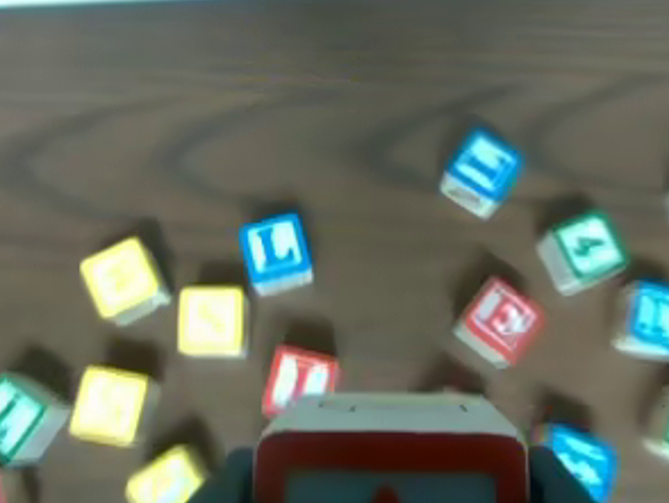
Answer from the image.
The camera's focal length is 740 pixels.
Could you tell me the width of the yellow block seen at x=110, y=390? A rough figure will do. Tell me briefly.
The breadth of the yellow block seen at x=110, y=390 is about 0.03 meters.
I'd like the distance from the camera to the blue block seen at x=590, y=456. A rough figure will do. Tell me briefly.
In camera coordinates, the blue block seen at x=590, y=456 has a depth of 0.34 meters.
